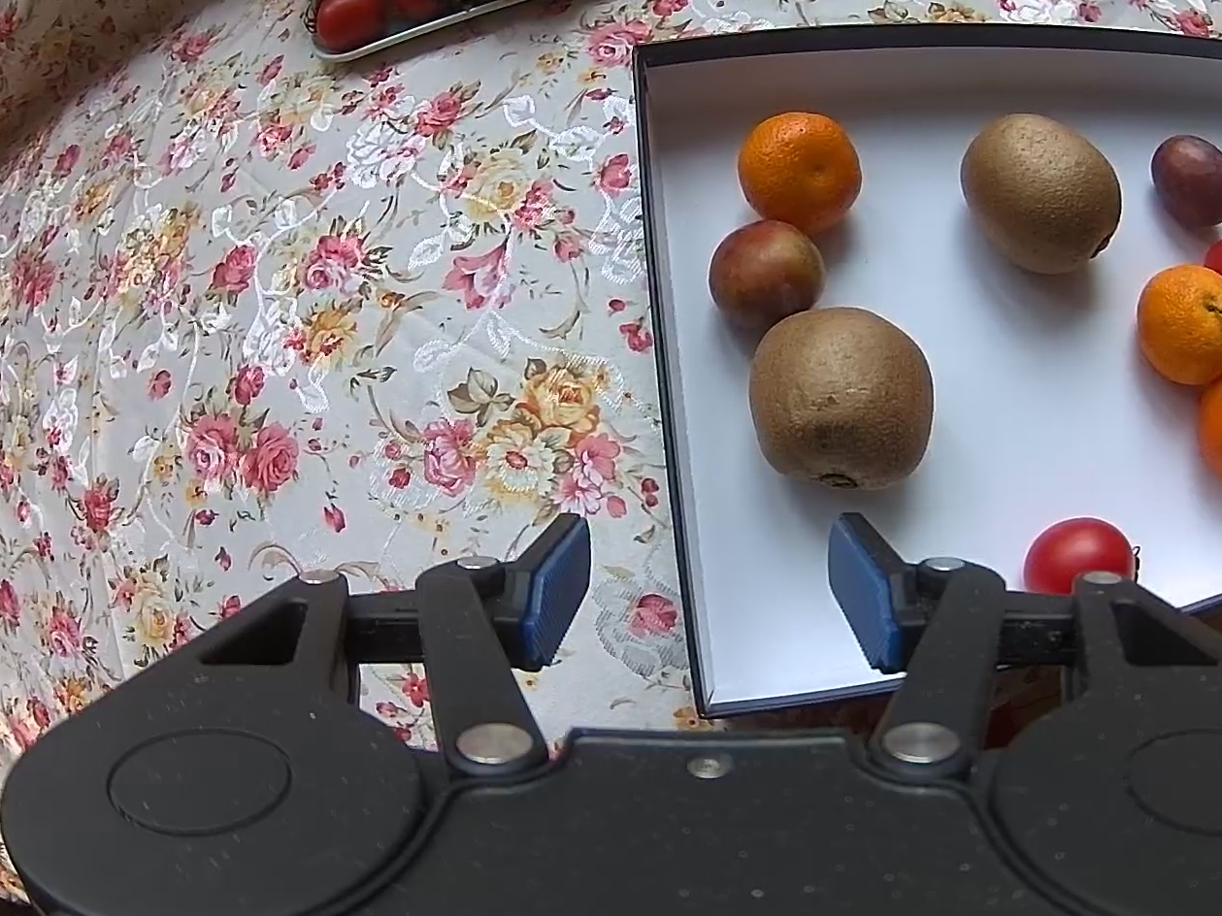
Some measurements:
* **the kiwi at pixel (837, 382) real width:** 2.0 inches
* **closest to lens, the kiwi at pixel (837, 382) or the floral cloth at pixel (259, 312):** The kiwi
